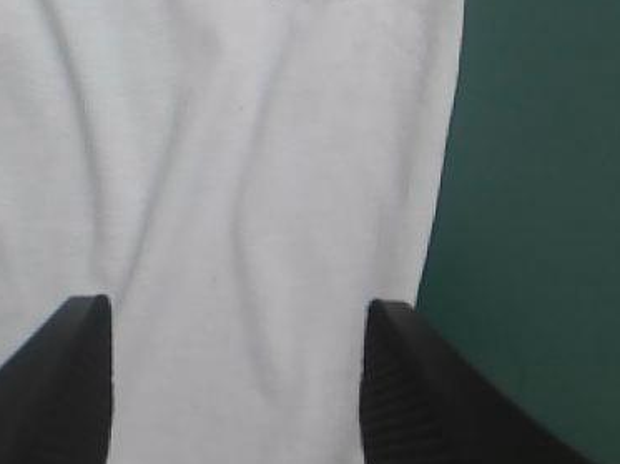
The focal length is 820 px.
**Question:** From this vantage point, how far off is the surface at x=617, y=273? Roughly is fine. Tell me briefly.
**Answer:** 330 mm, roughly.

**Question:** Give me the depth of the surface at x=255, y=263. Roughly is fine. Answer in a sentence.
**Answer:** I'd say 340 mm.

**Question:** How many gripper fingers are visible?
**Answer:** Two

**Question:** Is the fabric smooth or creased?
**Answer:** Creased, with soft folds

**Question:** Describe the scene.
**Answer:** A piece of white fabric lies over a dark green surface, filling most of the view. The green surface shows along the right side. Dark gripper fingers reach in from the bottom left and bottom right.

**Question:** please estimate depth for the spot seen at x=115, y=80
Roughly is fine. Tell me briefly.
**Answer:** Somewhere near 344 mm.

